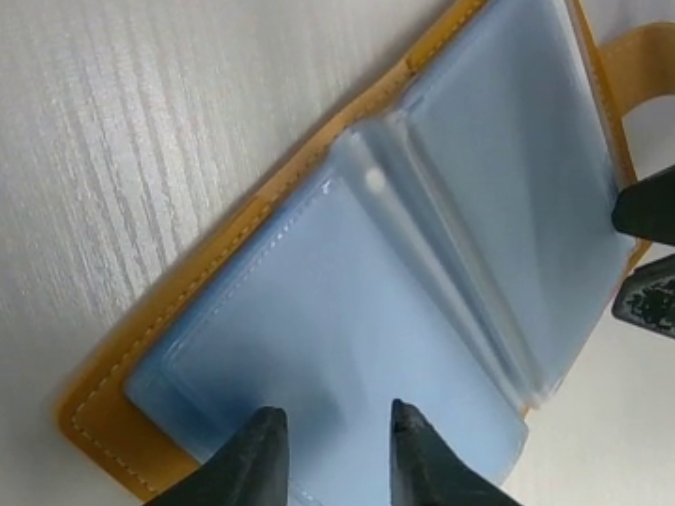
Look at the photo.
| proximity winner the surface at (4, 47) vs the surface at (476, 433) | The surface at (4, 47) |
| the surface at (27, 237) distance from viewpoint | 12.2cm |
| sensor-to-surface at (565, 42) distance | 18.6cm |
